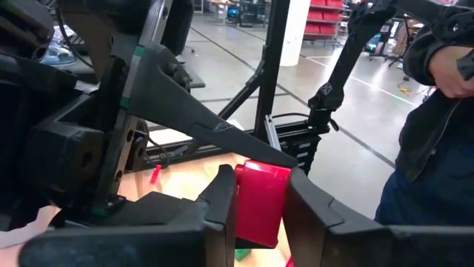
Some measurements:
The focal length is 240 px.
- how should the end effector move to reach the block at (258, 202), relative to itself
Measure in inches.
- 0.1 in left; 0.1 in down; 0.6 in back
